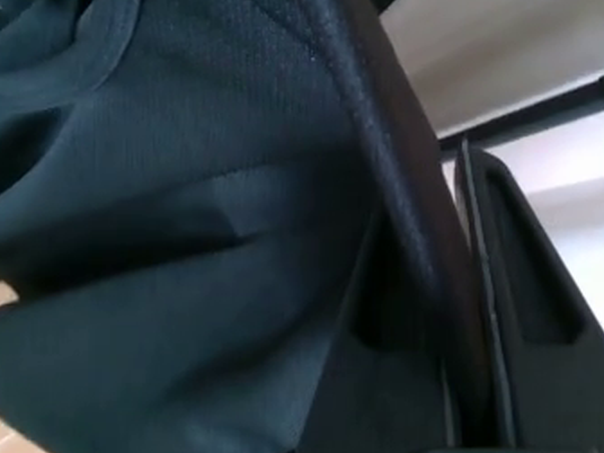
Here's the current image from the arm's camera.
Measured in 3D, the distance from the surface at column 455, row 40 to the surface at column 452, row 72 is 0.04 m.
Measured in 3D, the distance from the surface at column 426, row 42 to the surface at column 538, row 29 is 0.16 m.
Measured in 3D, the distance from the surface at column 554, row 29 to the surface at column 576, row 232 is 0.23 m.
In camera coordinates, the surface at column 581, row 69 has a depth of 0.49 m.
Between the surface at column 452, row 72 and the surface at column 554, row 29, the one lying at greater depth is the surface at column 452, row 72.
